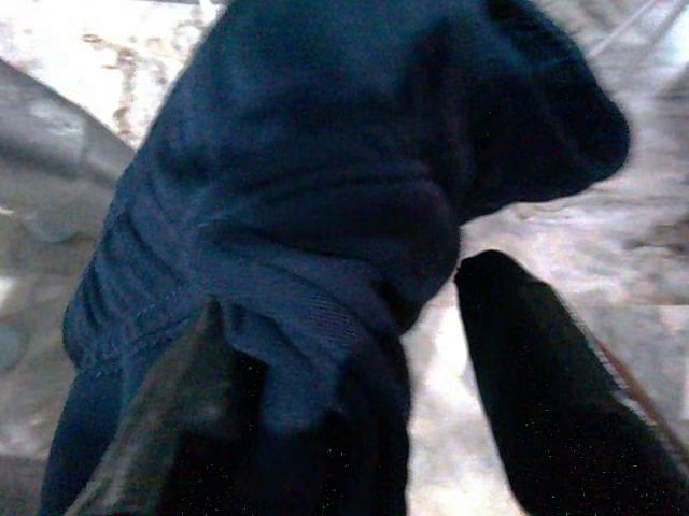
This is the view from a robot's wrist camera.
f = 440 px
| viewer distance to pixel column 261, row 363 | 0.06 m |
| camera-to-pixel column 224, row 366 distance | 0.06 m |
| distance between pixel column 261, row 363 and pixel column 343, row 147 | 0.04 m |
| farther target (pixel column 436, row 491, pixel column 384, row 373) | Pixel column 436, row 491 |
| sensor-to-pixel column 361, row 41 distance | 0.07 m |
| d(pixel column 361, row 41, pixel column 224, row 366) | 0.06 m |
